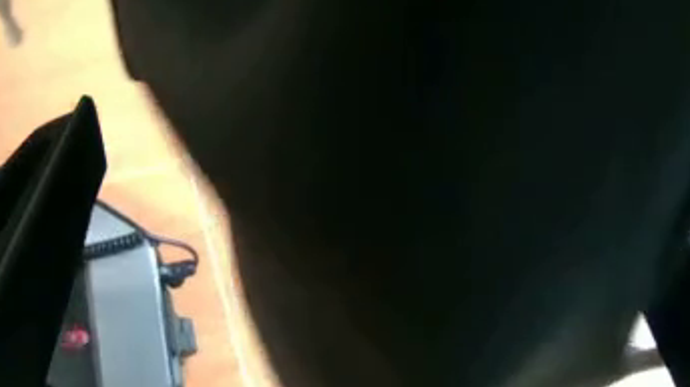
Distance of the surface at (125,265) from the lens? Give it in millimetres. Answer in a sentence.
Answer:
Seen from the camera, the surface at (125,265) lies at a depth of 910 mm.
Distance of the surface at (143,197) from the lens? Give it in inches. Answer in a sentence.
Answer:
The surface at (143,197) sits 47.3 in from the camera.
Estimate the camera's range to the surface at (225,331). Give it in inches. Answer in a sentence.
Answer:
Relative to the camera, the surface at (225,331) sits at a depth of 44.7 in.
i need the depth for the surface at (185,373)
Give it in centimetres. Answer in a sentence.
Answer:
Measured from the camera, the surface at (185,373) is 110.7 cm away.
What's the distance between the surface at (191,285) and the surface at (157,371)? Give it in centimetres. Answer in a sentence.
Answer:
A string stretched from the surface at (191,285) to the surface at (157,371) would measure 29.7 cm.
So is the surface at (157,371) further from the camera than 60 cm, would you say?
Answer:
Yes
